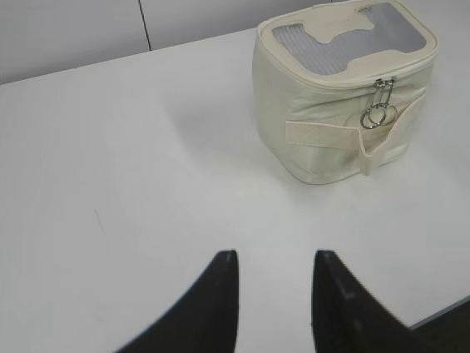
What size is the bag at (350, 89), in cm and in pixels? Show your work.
Actual size ~ 18.7 cm
Edges: (256, 102), (428, 80)
Size in the image = sqrt((428 - 256)**2 + (102 - 80)**2) = 173 px
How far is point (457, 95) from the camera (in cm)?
58.9
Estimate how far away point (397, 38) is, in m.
0.426
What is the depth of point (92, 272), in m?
0.398
